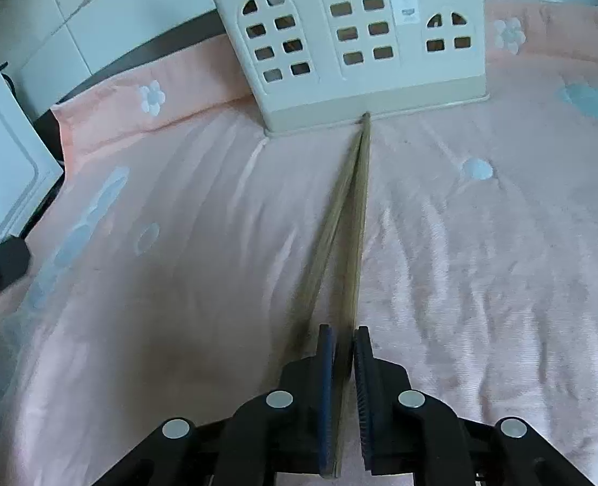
Next: the surface at <168, 439> or the surface at <140, 20>, which is closer to the camera?
a: the surface at <140, 20> b: the surface at <168, 439>
Answer: b
Work out how far the surface at <373, 213> is from the camera's viewpoint.
a: 8.1 centimeters b: 17.6 centimeters
Answer: b
Can you tell how far the surface at <146, 434> is from the camera?
a: 13.0 centimeters b: 9.2 centimeters c: 6.5 centimeters d: 18.3 centimeters
Answer: a
how far between the surface at <346, 112> and the surface at <504, 284>
a: 4.3 centimeters b: 17.7 centimeters c: 8.7 centimeters
Answer: b
Which would the camera see as farther away: the surface at <346, 112> or the surface at <504, 284>?
a: the surface at <346, 112> b: the surface at <504, 284>
Answer: a
